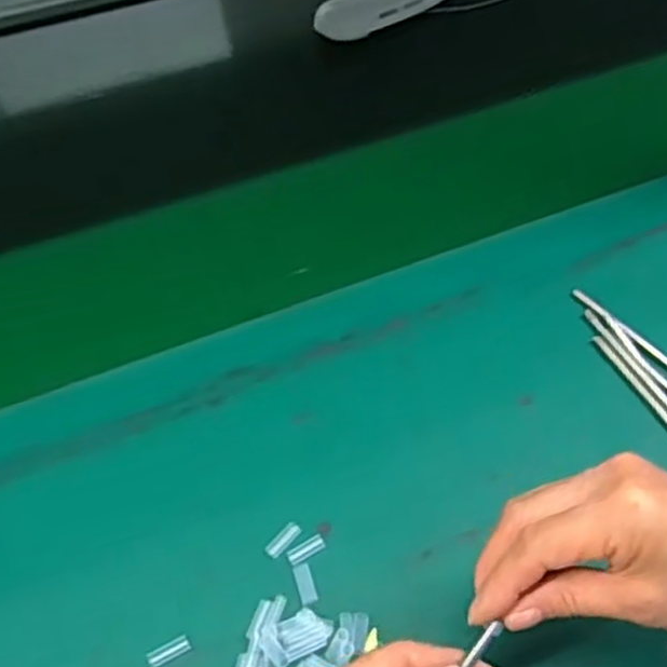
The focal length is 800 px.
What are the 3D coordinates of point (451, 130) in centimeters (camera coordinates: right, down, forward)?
(10.4, -17.6, 68.9)

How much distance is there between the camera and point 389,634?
1.360 ft

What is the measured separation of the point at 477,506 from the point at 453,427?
0.053m

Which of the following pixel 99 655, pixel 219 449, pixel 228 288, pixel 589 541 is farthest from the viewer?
pixel 228 288

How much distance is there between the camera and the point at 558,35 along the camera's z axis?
77.8 centimetres

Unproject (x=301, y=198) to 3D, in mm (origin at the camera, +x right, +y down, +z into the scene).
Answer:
(-24, -110, 662)

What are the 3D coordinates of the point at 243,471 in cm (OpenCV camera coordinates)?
(-5.1, 8.0, 47.7)

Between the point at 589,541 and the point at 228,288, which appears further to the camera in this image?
the point at 228,288

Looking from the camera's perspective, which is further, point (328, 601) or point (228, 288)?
point (228, 288)

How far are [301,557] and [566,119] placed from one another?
0.457 meters

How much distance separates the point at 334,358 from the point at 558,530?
0.772 feet

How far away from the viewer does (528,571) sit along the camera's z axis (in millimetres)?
314

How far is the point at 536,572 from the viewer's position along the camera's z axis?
1.026 ft

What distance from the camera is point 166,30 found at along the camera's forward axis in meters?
1.851

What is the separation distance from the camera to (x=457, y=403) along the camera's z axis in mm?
489

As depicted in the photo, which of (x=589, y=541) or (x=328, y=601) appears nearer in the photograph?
(x=589, y=541)

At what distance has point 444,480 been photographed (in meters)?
0.463

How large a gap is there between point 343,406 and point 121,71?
1.592 meters

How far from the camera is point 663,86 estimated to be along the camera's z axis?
25.71 inches

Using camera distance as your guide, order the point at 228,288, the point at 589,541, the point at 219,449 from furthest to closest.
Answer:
the point at 228,288
the point at 219,449
the point at 589,541

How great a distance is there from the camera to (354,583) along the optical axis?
43.2cm

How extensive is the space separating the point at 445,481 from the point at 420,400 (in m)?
0.056

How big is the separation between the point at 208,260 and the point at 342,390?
0.211 meters
